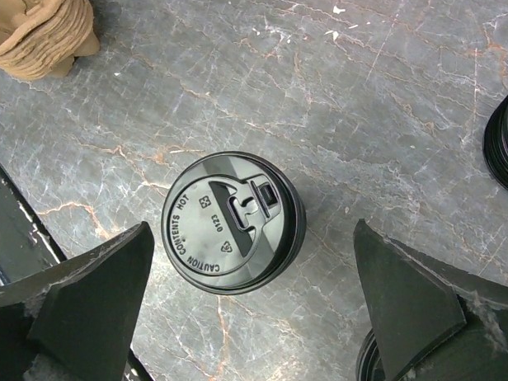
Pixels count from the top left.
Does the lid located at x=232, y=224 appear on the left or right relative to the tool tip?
left
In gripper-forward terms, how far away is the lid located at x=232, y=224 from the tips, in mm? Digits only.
36
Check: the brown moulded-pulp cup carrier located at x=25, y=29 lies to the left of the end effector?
Yes
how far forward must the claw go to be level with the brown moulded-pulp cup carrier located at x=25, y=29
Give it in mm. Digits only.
208
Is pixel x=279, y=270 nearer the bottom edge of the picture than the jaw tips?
Yes
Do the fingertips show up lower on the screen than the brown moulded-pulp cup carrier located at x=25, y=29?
Yes
